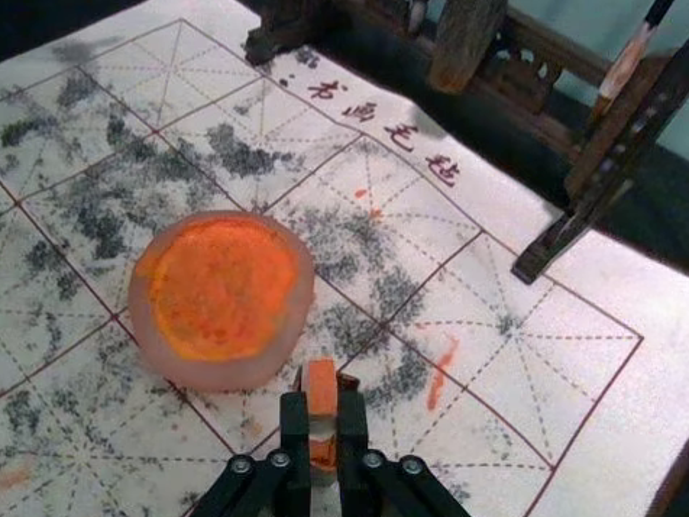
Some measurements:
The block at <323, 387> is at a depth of 6.3 inches.
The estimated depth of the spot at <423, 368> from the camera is 11.4 inches.
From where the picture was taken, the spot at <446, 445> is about 10.6 inches away.
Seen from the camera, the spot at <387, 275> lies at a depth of 12.5 inches.
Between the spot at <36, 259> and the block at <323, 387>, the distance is 8.6 inches.
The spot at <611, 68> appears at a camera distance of 10.7 inches.
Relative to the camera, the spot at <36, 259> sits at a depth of 11.8 inches.
